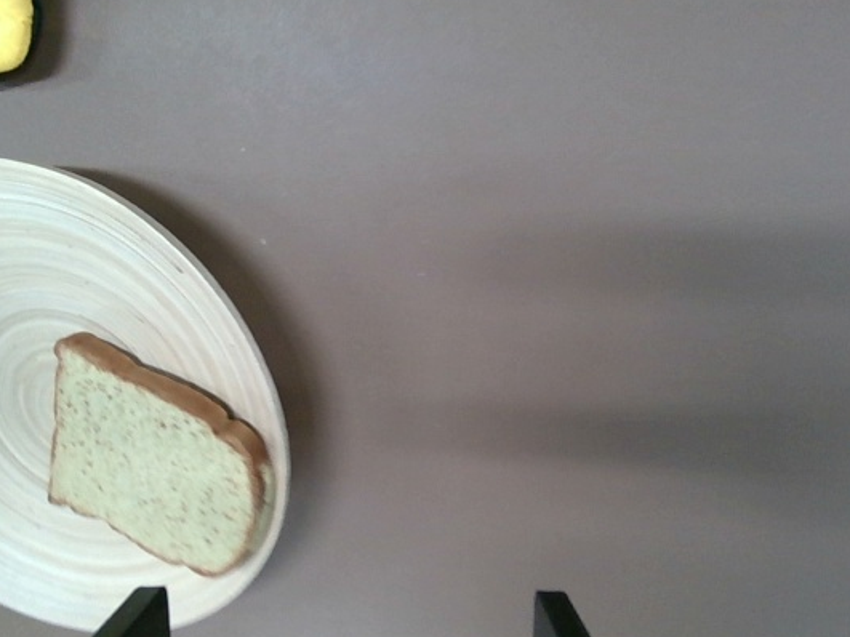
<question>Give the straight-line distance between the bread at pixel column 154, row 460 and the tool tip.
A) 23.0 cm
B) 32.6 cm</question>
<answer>A)</answer>
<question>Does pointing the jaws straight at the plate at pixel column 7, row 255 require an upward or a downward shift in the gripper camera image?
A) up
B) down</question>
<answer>A)</answer>
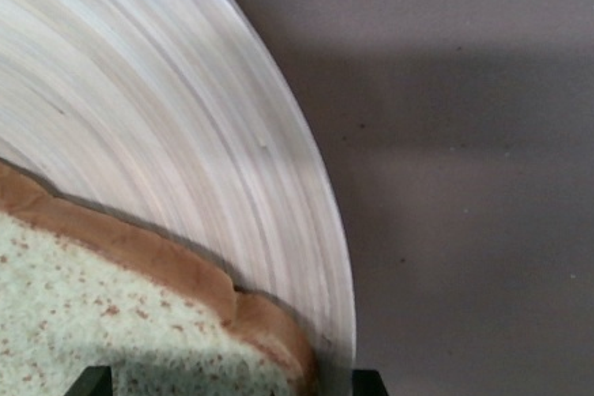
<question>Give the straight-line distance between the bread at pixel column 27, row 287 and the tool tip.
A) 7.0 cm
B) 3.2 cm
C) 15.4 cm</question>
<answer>A)</answer>
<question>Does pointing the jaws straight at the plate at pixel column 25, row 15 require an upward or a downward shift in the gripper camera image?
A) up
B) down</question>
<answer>A)</answer>
